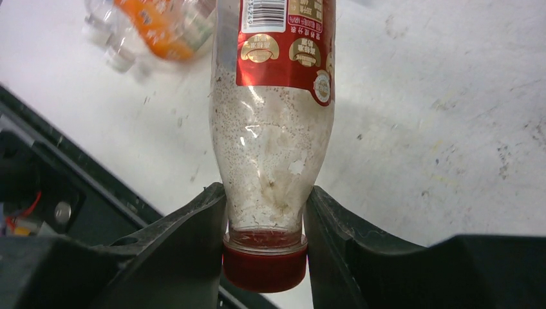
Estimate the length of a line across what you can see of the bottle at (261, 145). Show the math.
Actual span ≈ 5.0 cm
Endpoints: (213, 145), (326, 146)
Apparent span = sqrt((326 - 213)^2 + (146 - 145)^2) = 113 px
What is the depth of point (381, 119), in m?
0.269
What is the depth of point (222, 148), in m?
0.119
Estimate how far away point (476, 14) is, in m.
0.249
